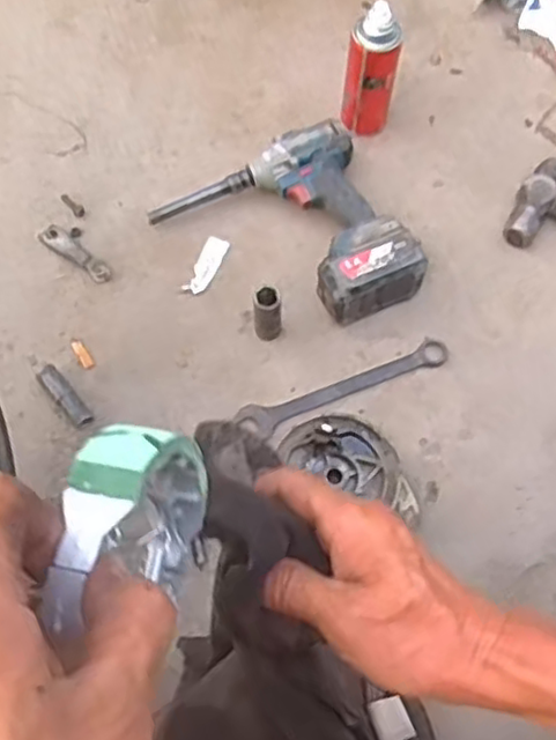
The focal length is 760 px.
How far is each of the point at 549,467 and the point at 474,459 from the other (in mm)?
80

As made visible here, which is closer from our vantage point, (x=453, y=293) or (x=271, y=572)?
(x=271, y=572)

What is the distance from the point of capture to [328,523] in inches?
14.42

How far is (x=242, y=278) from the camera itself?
2.880ft

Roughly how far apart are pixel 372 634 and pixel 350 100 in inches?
27.79

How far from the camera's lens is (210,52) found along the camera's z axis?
3.272 feet

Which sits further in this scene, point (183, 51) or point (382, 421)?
point (183, 51)

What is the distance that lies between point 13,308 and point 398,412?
0.443 metres

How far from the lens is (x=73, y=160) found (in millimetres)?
939

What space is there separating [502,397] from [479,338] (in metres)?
0.073

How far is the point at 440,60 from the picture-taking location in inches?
39.31

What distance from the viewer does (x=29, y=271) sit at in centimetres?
87.2

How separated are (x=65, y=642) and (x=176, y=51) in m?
0.913

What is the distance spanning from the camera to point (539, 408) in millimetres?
818

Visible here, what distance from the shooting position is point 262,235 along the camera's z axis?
2.963 feet

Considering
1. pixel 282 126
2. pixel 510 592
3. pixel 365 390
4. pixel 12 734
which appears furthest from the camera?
pixel 282 126

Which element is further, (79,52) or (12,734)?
(79,52)

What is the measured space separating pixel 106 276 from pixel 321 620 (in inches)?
23.80

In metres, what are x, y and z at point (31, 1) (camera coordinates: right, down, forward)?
(-0.337, -0.504, 1.037)

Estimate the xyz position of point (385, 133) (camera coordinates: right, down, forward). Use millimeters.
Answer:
(138, -303, 955)

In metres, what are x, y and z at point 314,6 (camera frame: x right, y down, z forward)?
(0.052, -0.507, 1.038)

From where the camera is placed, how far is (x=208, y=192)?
34.69 inches

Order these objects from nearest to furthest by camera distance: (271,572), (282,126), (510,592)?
(271,572) → (510,592) → (282,126)
